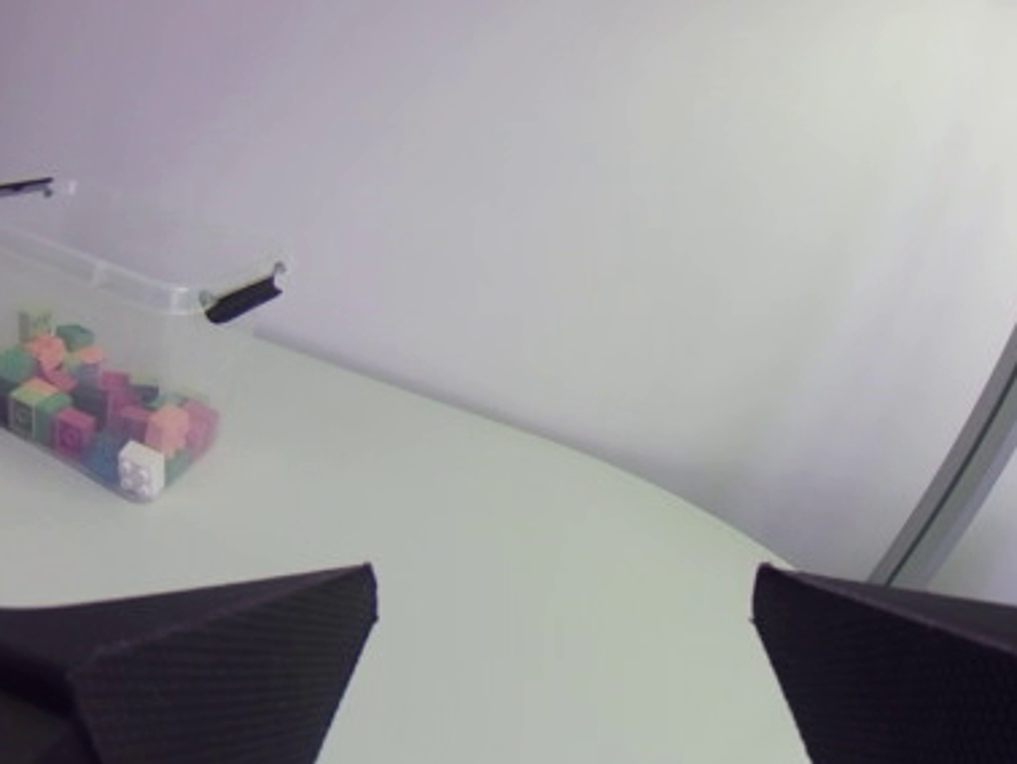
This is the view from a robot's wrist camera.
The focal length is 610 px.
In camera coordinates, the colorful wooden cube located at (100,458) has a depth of 352 mm.
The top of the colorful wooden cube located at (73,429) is 51 mm above the work surface.
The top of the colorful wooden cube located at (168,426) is 74 mm above the work surface.
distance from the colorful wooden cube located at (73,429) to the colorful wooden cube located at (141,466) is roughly 67 mm
